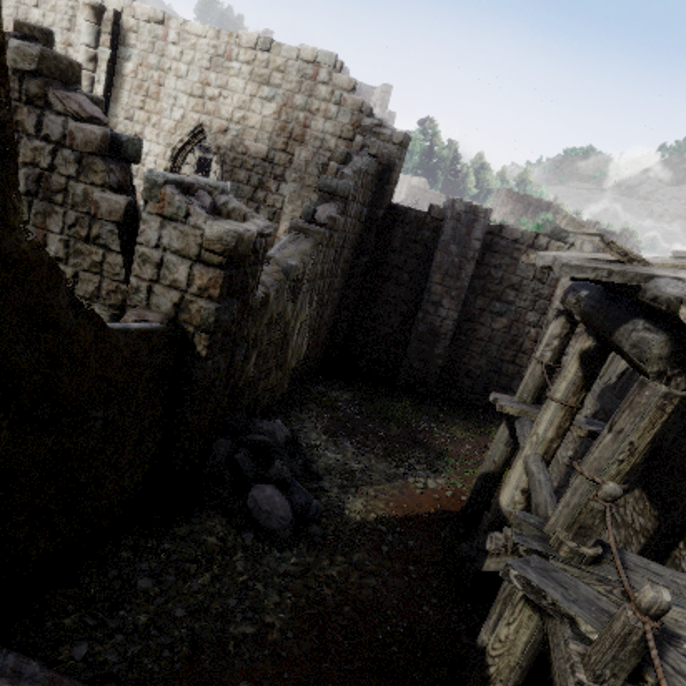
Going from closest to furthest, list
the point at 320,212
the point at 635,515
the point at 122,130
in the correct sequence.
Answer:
1. the point at 635,515
2. the point at 320,212
3. the point at 122,130

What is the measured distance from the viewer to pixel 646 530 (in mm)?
7911

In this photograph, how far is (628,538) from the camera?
834cm

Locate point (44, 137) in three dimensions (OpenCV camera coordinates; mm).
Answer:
(-4256, -2909, 7757)

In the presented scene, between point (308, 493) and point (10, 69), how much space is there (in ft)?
25.8

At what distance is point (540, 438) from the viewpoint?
7.27 metres

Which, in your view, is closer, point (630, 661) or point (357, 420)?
point (630, 661)

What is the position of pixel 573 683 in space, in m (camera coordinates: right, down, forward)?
(1.58, 2.34, 3.53)

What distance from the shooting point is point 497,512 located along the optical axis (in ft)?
25.2

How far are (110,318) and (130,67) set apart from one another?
13043 millimetres

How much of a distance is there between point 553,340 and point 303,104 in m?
11.1

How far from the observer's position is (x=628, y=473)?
4905 millimetres

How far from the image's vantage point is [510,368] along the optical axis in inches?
724

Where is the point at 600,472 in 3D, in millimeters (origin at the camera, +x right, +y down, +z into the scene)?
(2410, 1217, 4933)

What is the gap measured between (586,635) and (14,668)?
5.15 metres

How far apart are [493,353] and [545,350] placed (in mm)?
9177

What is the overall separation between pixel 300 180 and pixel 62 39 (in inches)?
363

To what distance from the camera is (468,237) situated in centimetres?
1688

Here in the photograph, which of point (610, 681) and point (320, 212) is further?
point (320, 212)

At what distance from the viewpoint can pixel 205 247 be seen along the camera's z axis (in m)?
7.07

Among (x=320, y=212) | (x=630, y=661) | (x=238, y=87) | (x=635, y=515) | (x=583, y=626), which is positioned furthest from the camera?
(x=238, y=87)

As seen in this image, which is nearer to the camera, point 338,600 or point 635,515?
point 338,600

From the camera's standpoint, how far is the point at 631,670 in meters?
3.43
